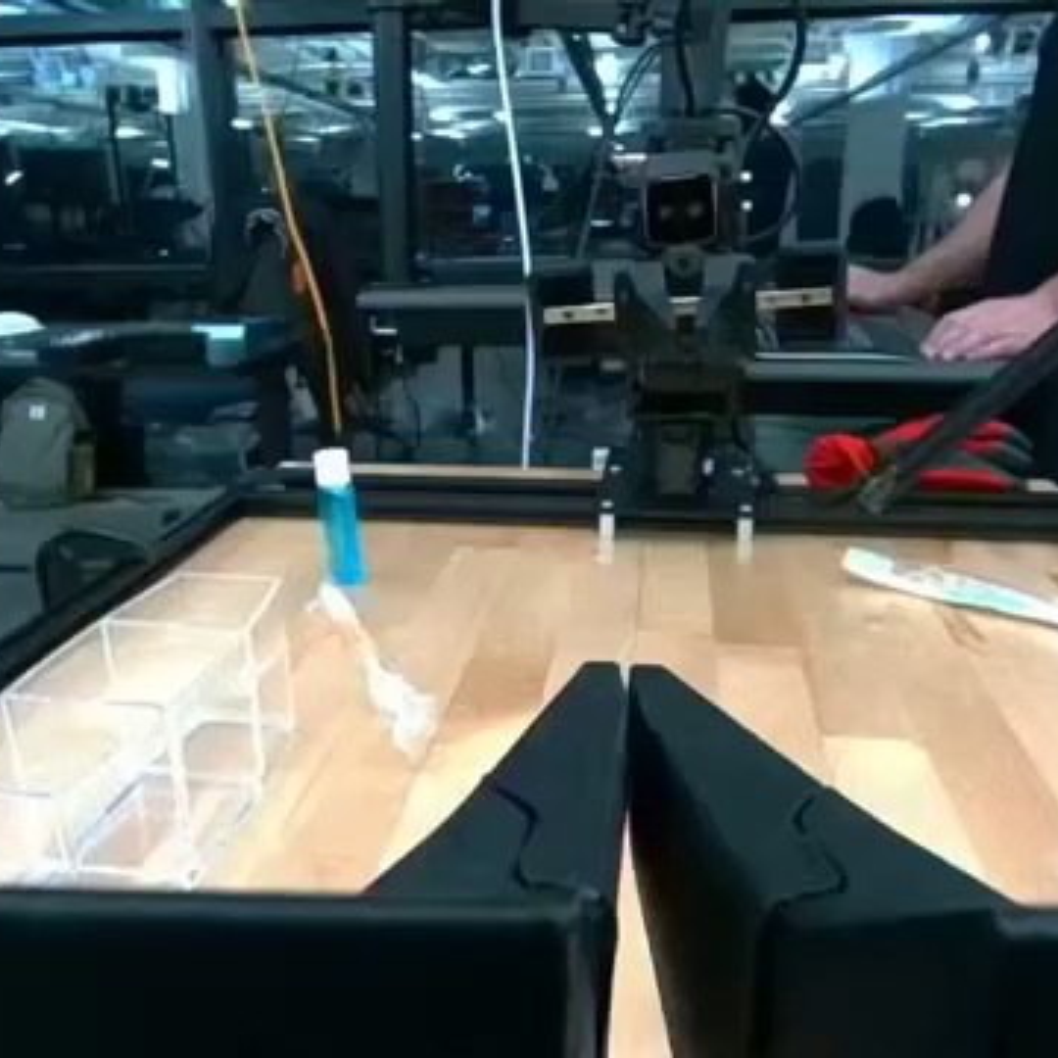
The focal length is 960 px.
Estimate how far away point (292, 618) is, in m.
0.605
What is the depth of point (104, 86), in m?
3.397
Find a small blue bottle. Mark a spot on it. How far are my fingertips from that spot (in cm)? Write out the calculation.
Where the fingertips would meet: at (617, 705), depth ≈ 11.0 cm
Small blue bottle: at (327, 459), depth ≈ 63.7 cm
Ahead = object depth − fingertip depth = 63.7 − 11.0 = 52.7 cm
Right of the fingertips ≈ -14.5 cm
Down from the fingertips ≈ -7.2 cm
Straight-line distance = √(ahead² + right² + down²) = √(52.7² + (-14.5)² + (-7.2)²) = 55.1 cm
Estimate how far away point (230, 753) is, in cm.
45.4
